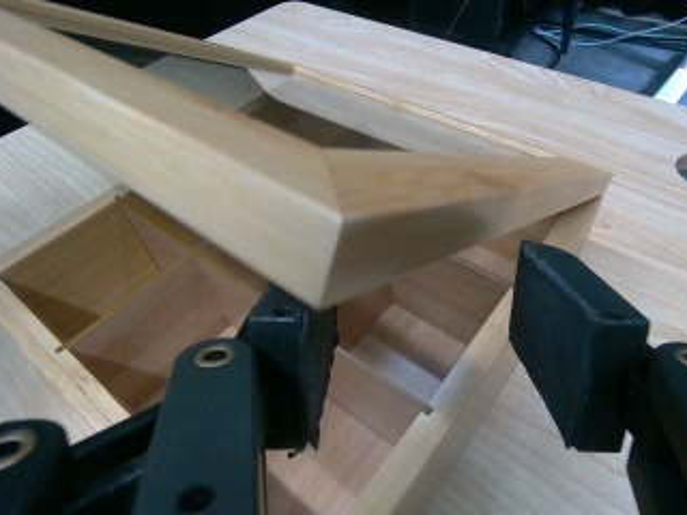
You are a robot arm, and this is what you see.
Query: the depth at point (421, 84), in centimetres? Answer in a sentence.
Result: The camera sees point (421, 84) at a depth of 46 centimeters.
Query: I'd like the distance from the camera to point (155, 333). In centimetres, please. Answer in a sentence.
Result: Looking through the camera, point (155, 333) is about 24 centimeters away.
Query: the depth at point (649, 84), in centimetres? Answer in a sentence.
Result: The distance from the camera to point (649, 84) is 148 centimeters.
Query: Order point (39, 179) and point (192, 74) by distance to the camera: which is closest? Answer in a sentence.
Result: Out of point (39, 179) and point (192, 74), closest to the camera is point (192, 74).
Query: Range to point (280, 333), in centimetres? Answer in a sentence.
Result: From the lens, point (280, 333) is about 7 centimeters away.
